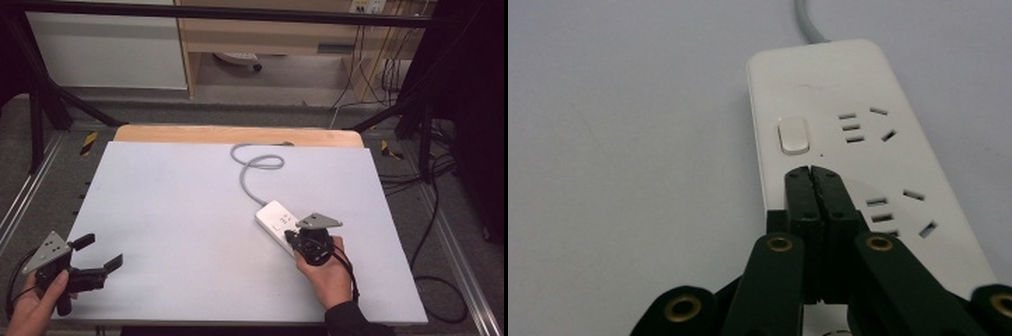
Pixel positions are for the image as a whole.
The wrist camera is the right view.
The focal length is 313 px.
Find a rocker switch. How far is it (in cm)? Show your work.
Location: (794, 135)
Endpoints: (780, 138), (807, 133)
Size in pixels = √((807 − 780)² + (138 − 133)²) = 27 px
True size ≈ 1.1 cm
Depth = focal length × true size / size in pixels = 313 × 1.1 / 27 = 12.8 cm
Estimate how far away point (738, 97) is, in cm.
18.2
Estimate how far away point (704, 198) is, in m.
0.148
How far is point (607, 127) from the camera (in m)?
0.174
